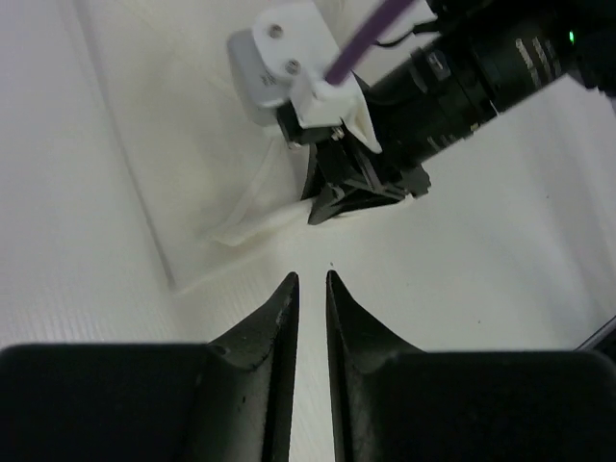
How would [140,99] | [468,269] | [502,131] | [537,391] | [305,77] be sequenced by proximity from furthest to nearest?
1. [502,131]
2. [468,269]
3. [140,99]
4. [305,77]
5. [537,391]

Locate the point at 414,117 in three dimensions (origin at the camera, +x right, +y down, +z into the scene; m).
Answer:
(0.056, -0.063, 0.207)

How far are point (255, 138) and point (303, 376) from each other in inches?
7.93

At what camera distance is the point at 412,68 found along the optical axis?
206 mm

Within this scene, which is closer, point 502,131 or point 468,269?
point 468,269

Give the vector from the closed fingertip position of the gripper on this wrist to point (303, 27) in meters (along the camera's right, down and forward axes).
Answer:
(-0.002, -0.106, 0.010)

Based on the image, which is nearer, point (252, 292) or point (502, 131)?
point (252, 292)

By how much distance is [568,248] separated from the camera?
0.489m

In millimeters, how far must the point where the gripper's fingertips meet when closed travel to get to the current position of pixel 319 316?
178

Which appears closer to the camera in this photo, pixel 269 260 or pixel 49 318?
pixel 49 318

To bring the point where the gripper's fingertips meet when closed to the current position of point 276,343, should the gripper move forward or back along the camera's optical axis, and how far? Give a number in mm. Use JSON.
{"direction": "back", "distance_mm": 67}

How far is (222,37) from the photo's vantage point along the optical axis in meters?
0.322

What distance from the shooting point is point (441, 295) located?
0.382m

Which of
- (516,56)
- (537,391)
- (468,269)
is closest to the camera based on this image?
(537,391)

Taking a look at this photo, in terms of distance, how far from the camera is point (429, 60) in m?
0.199

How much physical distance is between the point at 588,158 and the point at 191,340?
0.597 m

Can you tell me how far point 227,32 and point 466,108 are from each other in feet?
0.747

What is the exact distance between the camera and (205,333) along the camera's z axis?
276mm

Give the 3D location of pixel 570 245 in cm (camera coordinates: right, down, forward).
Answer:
(33.9, 1.7, 49.3)

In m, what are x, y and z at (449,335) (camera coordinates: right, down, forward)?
(0.137, 0.103, 0.378)

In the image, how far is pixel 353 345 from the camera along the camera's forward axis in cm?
8.0

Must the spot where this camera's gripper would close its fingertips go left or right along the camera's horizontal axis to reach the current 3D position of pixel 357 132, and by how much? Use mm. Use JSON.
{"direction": "right", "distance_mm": 24}

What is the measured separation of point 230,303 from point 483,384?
0.270 metres

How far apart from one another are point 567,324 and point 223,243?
1.420ft

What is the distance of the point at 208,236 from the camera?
0.949ft

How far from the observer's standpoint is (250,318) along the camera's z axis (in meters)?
0.099

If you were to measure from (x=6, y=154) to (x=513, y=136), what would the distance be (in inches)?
20.40
